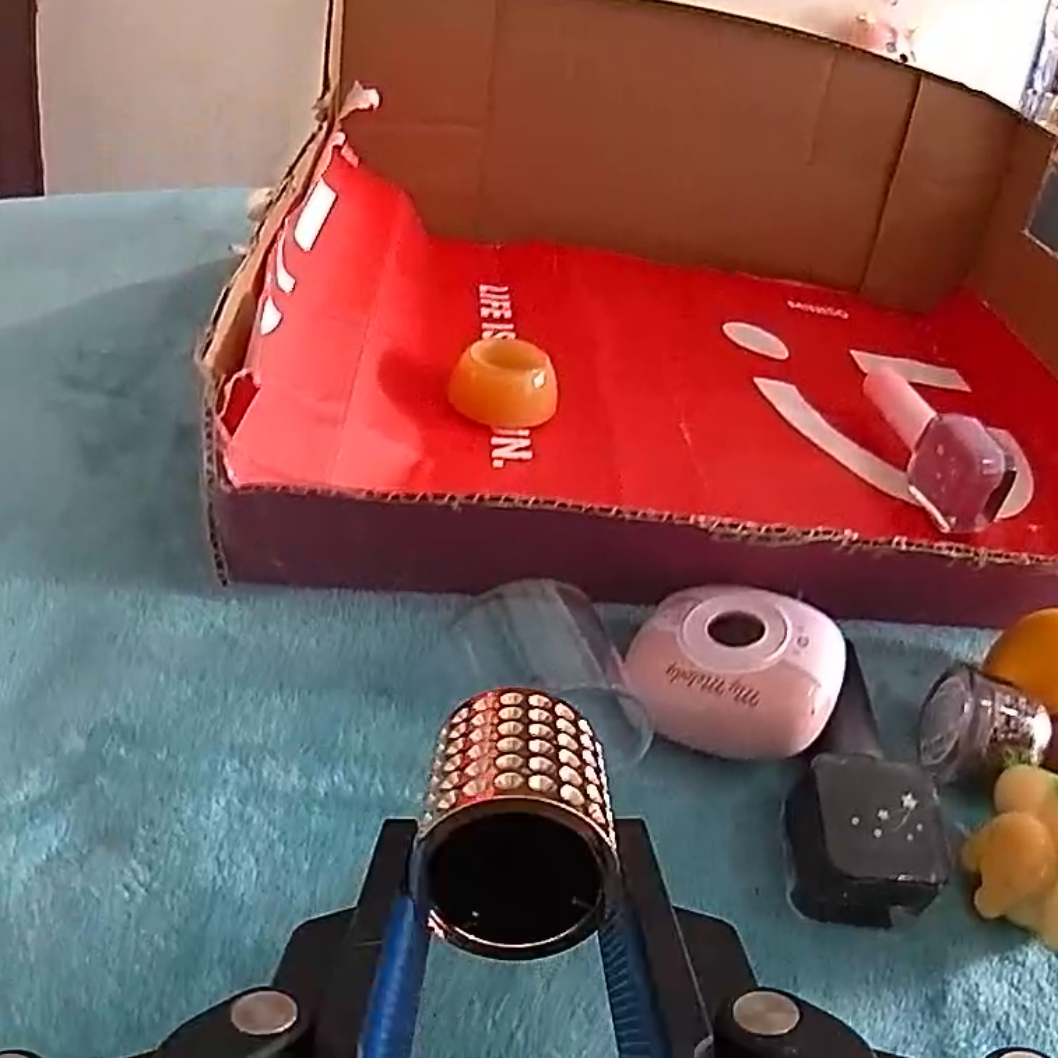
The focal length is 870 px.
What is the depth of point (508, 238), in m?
0.402
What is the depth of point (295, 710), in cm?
19.6
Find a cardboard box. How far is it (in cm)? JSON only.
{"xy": [534, 111], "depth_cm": 35.6}
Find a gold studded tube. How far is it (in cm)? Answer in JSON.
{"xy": [519, 830], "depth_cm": 10.9}
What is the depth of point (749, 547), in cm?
20.5
